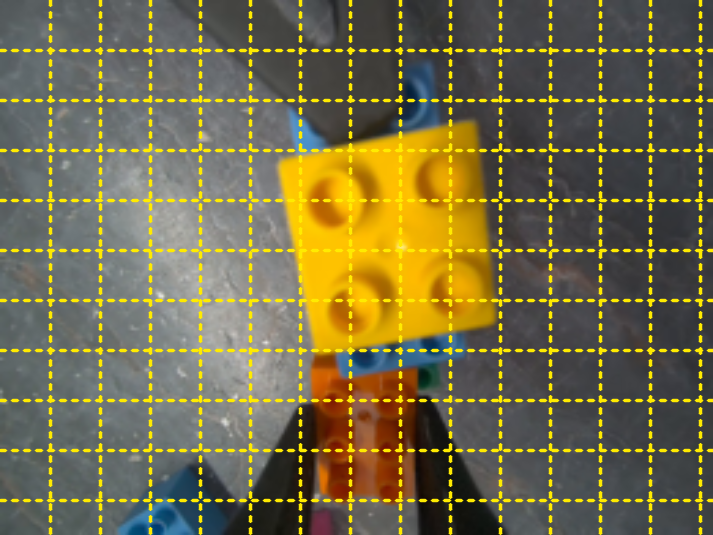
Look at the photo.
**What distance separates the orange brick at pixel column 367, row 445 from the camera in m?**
0.094m

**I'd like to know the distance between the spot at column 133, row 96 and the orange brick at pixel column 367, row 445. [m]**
0.169m

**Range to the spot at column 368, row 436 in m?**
0.093m

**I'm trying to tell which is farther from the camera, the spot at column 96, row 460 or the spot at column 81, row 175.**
The spot at column 96, row 460

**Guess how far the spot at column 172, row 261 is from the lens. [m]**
0.149m

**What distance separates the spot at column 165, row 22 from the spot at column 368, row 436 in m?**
0.178m

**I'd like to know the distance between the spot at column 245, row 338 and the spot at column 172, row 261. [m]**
0.050m

